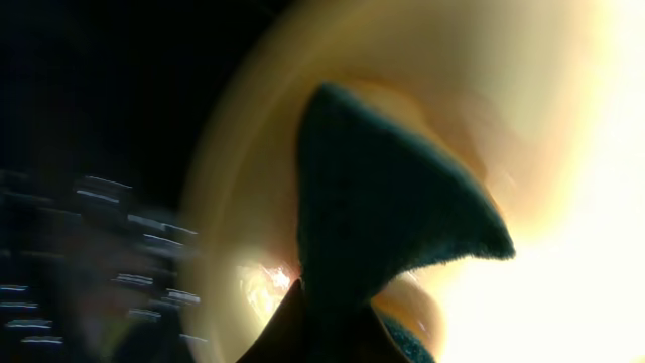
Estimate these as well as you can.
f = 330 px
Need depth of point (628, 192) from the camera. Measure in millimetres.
approximately 102 millimetres
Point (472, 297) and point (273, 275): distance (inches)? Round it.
approximately 3 inches
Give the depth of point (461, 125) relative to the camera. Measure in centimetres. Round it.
approximately 9 centimetres
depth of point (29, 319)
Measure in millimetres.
approximately 97 millimetres
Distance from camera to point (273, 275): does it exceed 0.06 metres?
yes
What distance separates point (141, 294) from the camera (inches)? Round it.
approximately 4 inches
